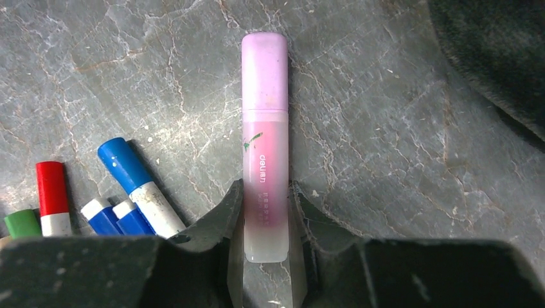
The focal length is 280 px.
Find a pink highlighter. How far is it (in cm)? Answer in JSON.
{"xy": [265, 144], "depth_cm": 13.9}
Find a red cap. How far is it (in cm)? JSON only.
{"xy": [50, 171], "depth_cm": 15.4}
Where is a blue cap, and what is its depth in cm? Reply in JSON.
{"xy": [118, 157], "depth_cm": 14.8}
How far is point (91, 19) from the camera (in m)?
0.166
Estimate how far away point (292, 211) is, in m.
0.117
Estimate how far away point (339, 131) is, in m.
0.158
